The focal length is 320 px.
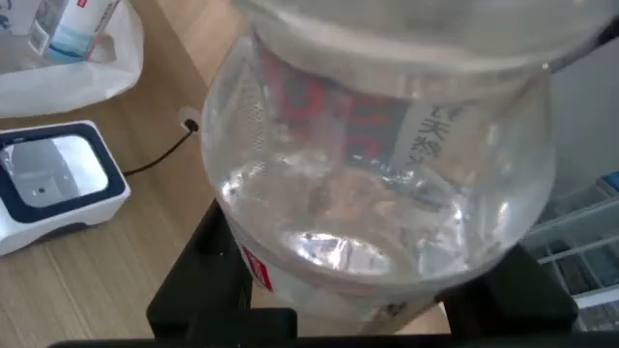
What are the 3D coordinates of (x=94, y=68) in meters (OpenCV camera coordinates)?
(-0.249, -0.122, 0.366)

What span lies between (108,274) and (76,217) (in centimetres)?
8.1

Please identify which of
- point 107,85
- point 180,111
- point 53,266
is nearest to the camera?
point 53,266

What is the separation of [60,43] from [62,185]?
0.549 feet

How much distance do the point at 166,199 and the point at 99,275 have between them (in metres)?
0.125

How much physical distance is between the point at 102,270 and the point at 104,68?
0.768ft

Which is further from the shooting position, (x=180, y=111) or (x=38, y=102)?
(x=180, y=111)

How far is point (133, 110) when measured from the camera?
45.5 cm

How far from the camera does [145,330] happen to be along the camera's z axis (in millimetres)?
323

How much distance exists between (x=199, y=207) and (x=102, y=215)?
15.4 centimetres

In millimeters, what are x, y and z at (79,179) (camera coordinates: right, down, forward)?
(-210, 7, 289)

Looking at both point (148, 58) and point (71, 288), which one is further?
point (148, 58)

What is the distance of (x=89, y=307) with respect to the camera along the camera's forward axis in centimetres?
30.1

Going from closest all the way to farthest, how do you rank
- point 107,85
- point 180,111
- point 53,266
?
point 53,266
point 107,85
point 180,111

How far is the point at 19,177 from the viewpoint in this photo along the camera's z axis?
25.9 centimetres

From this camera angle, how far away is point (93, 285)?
0.311m

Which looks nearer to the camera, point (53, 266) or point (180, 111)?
point (53, 266)

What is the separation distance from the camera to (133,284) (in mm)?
340

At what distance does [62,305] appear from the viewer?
286 mm

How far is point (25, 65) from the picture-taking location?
343 mm

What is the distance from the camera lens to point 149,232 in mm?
381

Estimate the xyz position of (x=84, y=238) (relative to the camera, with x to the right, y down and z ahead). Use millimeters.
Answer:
(-233, 70, 326)

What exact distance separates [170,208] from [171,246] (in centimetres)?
5.4
